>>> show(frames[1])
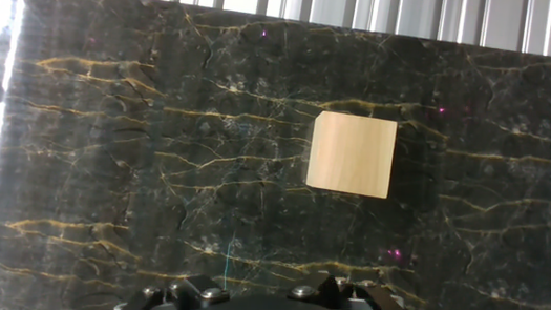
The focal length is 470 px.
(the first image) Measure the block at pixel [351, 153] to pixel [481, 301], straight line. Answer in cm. 18.9 centimetres.
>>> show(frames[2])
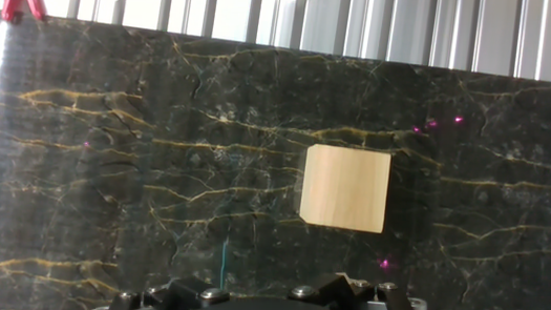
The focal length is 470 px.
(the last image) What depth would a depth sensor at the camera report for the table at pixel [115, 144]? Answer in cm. 41.4 centimetres.
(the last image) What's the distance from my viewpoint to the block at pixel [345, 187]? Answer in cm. 36.5 centimetres.
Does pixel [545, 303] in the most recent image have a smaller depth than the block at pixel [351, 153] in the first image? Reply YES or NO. NO.
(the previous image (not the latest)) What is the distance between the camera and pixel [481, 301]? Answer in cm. 43.0 centimetres.
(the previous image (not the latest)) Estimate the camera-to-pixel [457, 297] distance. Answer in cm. 42.9 centimetres.
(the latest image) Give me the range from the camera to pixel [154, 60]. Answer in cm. 41.9 centimetres.
